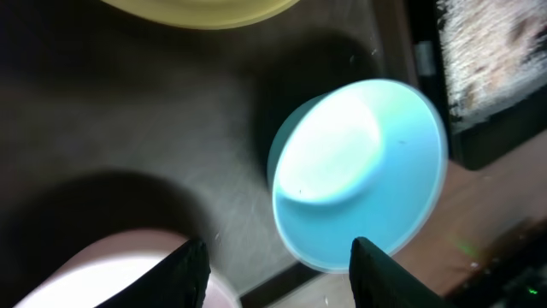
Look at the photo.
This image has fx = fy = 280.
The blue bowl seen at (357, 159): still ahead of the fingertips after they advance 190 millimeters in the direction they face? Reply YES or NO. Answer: NO.
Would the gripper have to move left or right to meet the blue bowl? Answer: right
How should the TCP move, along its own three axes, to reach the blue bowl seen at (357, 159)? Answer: Right by 62 millimeters, then down by 22 millimeters, then forward by 114 millimeters.
